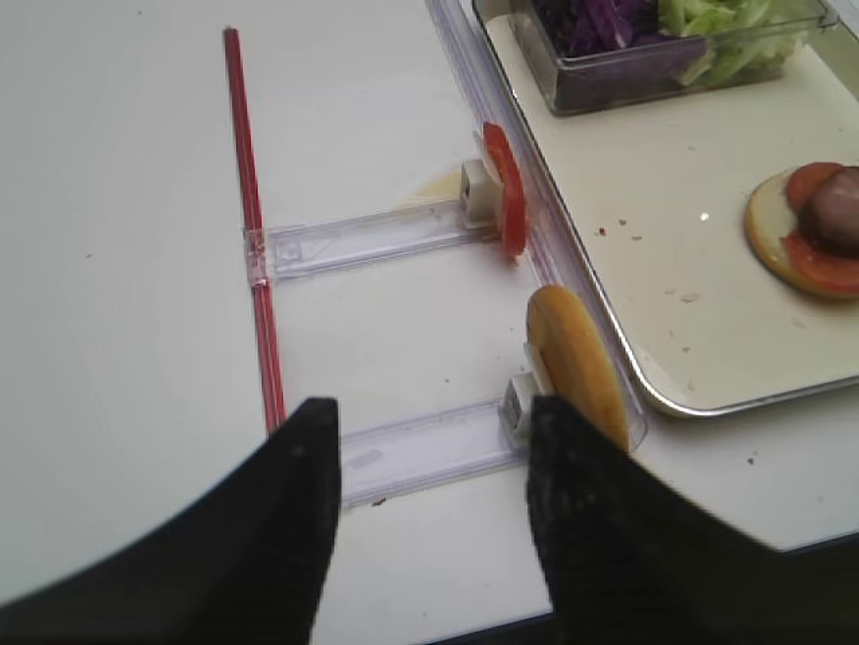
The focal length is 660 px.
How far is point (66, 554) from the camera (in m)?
0.299
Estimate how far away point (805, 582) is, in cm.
6.3
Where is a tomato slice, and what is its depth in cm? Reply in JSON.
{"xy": [812, 175], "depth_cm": 37.3}
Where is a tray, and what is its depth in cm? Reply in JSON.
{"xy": [654, 180], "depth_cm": 40.9}
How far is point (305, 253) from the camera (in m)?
0.384
